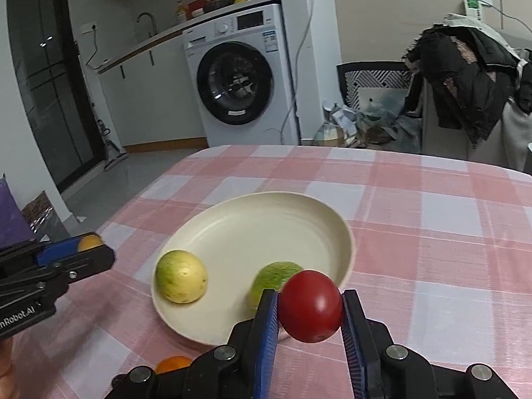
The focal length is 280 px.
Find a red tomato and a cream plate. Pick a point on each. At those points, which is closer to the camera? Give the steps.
Red tomato: pixel (309, 302), depth ≈ 10.4 cm
Cream plate: pixel (240, 235), depth ≈ 30.7 cm
Comparison: 10.4 < 30.7
Closer to the camera: red tomato
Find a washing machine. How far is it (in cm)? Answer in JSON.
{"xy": [237, 54], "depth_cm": 120.1}
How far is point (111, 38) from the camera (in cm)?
162.0
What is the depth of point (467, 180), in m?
0.35
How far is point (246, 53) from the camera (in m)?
1.19
